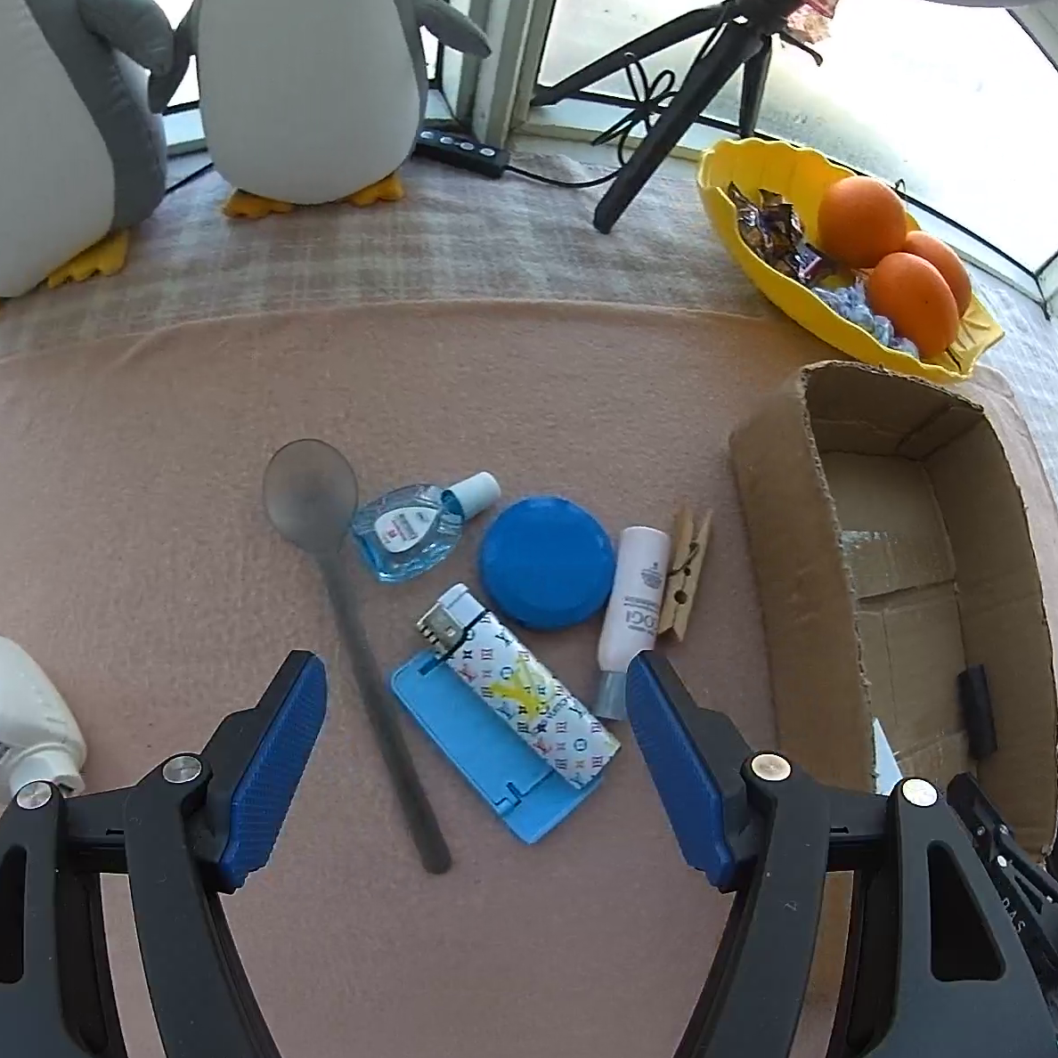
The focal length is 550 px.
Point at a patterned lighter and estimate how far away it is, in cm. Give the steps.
Position in the image: (465, 632)
Edges: (495, 709), (541, 663)
Apparent size = √((541 - 495)² + (709 - 663)²) = 65 px
Real size ≈ 2.2 cm
Depth = focal length × real size / apparent size = 550 × 2.2 / 65 = 18.6 cm
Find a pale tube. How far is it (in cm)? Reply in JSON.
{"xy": [643, 560], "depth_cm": 18.9}
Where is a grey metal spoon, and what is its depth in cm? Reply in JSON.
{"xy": [311, 488], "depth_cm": 19.6}
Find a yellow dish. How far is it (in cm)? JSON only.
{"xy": [791, 170], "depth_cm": 30.0}
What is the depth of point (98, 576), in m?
0.180
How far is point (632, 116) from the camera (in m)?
0.252
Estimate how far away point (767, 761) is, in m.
0.073
